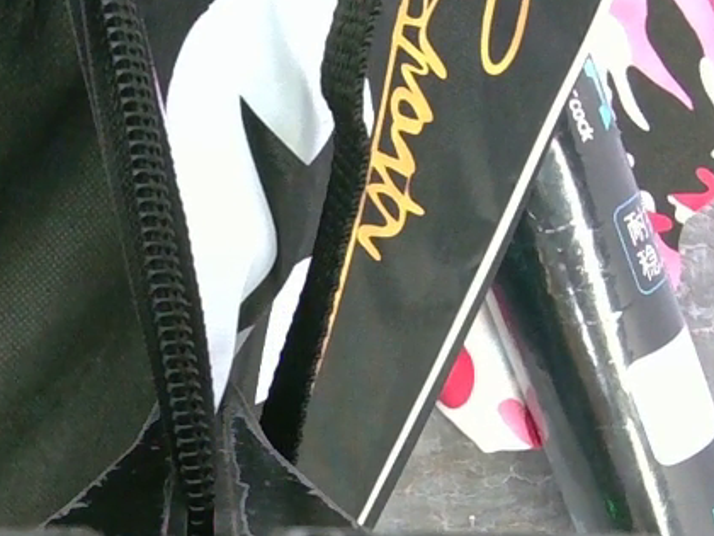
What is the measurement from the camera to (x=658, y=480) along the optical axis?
29.2cm

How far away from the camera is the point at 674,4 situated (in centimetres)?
39.3

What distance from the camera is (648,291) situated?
0.954 feet

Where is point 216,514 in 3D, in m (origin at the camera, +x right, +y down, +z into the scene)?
(-0.016, 0.028, 0.081)

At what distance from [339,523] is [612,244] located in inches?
8.98

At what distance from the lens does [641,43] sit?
0.386 meters

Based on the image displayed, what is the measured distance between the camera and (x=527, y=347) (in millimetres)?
304

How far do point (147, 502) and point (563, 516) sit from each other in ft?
1.108

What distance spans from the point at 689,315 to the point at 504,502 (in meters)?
0.156

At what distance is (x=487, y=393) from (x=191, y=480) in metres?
0.250

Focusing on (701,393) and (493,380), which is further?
(493,380)

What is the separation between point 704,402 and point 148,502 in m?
0.272

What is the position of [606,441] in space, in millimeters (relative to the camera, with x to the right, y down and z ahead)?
(91, 66, 293)

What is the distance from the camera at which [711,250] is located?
45.2cm

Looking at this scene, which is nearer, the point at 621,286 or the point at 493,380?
the point at 621,286

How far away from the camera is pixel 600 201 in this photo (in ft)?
0.935

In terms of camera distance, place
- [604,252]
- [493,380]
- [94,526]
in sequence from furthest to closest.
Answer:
[493,380]
[604,252]
[94,526]

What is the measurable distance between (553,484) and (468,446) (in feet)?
0.177

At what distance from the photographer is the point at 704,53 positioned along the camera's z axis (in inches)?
15.70

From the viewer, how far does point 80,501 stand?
3.18 inches

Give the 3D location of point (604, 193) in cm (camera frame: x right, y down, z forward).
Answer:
(8.6, -2.6, 28.6)

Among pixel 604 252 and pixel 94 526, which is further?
pixel 604 252

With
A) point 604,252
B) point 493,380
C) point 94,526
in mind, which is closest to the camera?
point 94,526
